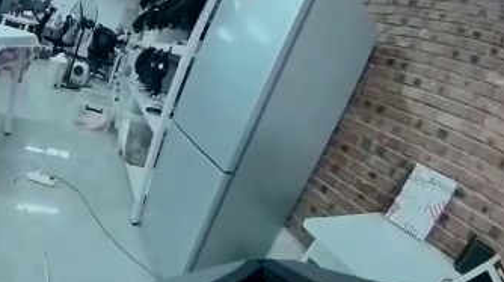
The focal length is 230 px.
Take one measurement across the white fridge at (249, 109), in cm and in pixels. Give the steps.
True size ≈ 69.3 cm
Edges: (187, 80), (325, 144)
Size in the image = √((325 - 187)² + (144 - 80)²) = 152 px
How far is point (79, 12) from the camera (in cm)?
262.0
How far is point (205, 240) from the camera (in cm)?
83.2
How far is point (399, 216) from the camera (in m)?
0.752
